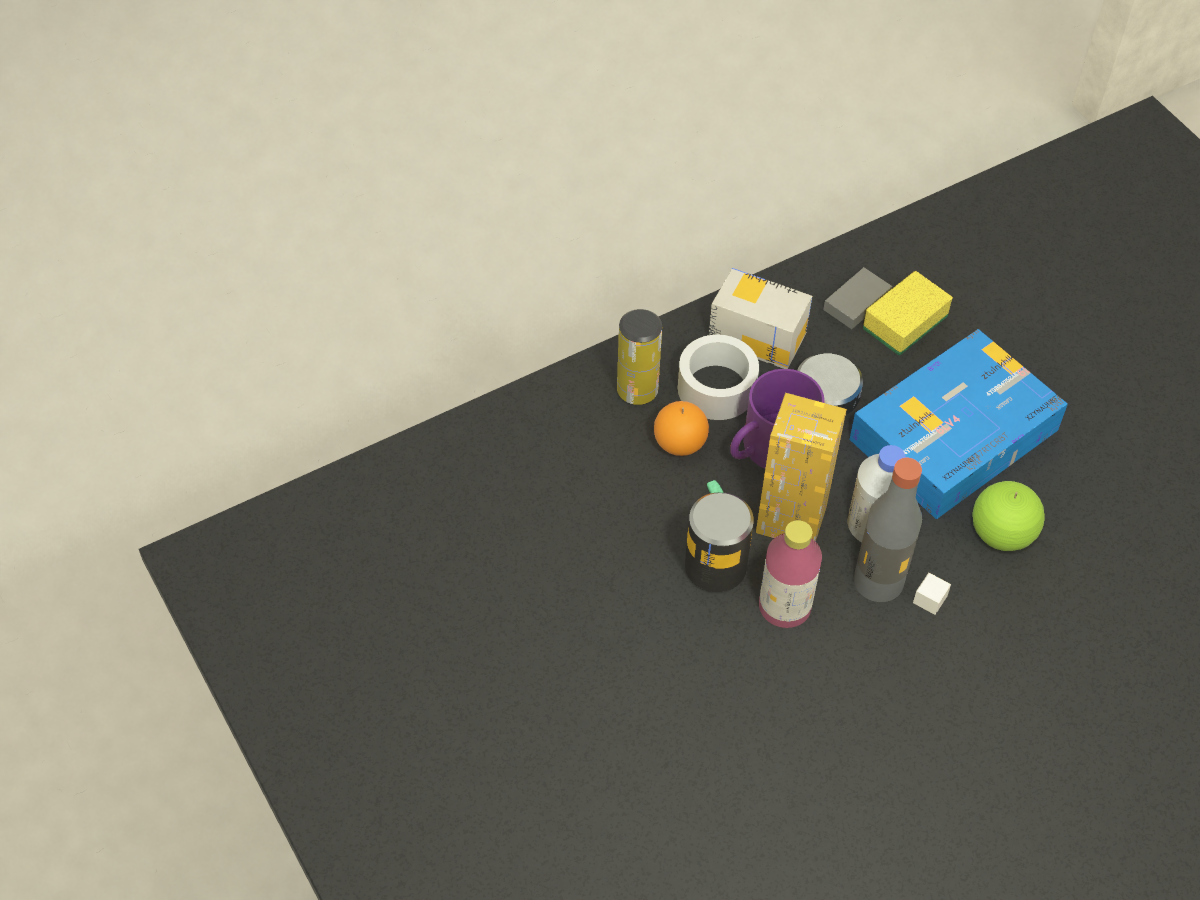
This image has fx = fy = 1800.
The photo places the block located at (931, 593) at a depth of 2.11 m.
In camera coordinates, pixel (127, 583) has a depth of 3.08 m.
A straight line from the box located at (761, 316) to the block located at (931, 593) would be 0.42 m long.
The estimated depth of the box located at (761, 316) from the camera is 2.29 m.
